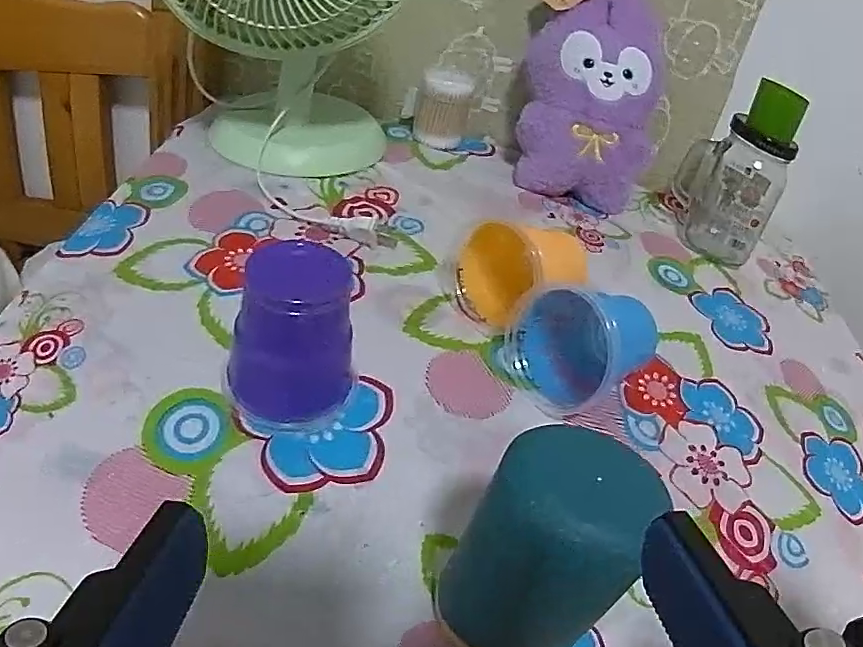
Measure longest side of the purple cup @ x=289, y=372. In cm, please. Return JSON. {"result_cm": 9.7}
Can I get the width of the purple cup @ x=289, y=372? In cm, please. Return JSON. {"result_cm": 6.0}
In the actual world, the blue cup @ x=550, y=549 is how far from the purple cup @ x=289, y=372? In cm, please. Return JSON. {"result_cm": 16.5}
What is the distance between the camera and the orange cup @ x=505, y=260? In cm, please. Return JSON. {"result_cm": 41.7}
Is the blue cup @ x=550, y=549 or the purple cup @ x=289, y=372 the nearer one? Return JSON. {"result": "blue cup"}
